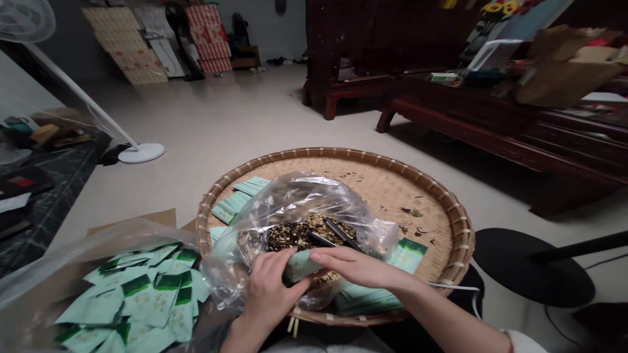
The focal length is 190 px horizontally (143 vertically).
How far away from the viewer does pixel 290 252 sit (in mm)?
287

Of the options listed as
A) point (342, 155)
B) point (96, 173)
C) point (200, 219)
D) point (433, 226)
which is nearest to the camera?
point (200, 219)

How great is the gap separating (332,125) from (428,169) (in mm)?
1027

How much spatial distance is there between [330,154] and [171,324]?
2.518 feet

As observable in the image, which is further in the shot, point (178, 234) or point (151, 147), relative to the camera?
point (151, 147)

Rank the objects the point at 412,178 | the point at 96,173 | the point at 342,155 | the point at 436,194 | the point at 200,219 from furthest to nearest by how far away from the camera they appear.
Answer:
the point at 96,173
the point at 342,155
the point at 412,178
the point at 436,194
the point at 200,219

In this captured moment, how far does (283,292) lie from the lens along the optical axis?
0.789 feet

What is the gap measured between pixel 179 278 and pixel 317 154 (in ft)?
2.19

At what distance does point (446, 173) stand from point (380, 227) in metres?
1.32

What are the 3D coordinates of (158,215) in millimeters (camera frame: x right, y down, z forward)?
(-561, 185, 590)

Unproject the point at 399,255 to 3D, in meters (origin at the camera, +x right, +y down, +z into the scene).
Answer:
(0.190, 0.239, 0.429)

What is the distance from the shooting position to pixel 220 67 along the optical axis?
4.05m

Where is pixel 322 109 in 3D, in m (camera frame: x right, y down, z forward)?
(0.068, -0.924, 2.132)

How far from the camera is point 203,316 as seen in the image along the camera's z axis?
0.34 metres

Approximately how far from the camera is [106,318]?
29.5cm

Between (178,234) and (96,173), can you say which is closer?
(178,234)

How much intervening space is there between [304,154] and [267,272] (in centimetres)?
59.7

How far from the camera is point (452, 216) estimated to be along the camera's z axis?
0.52 meters

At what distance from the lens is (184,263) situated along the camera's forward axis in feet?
1.35

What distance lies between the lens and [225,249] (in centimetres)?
33.9

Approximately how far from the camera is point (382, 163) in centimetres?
71.1

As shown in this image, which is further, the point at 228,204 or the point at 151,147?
the point at 151,147

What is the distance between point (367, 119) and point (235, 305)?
85.74 inches
